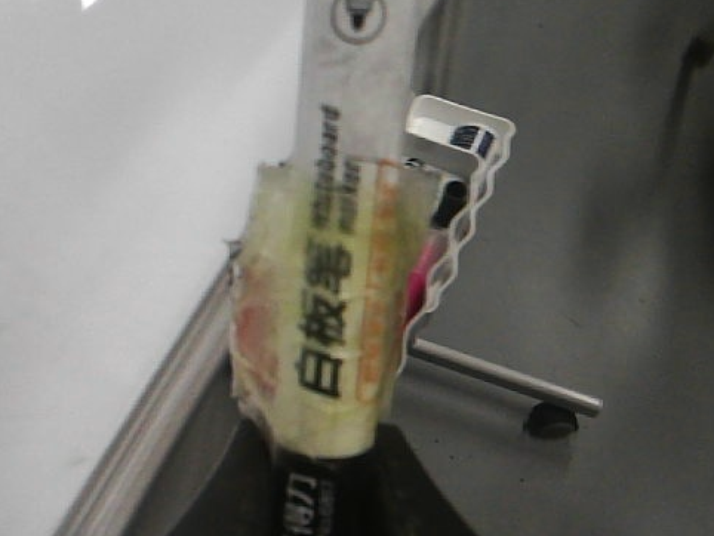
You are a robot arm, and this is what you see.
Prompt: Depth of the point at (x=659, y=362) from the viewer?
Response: approximately 124.0 centimetres

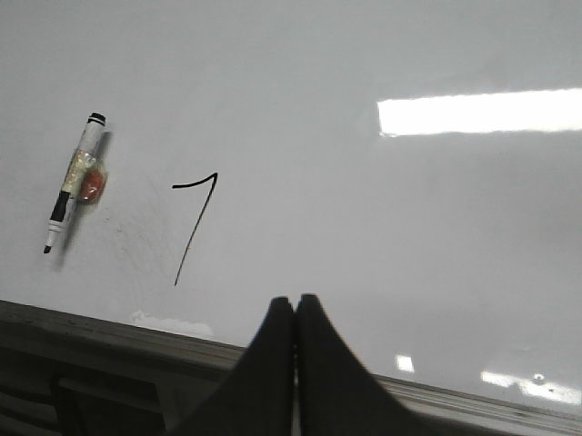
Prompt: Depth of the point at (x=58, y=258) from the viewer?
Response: approximately 41.9 centimetres

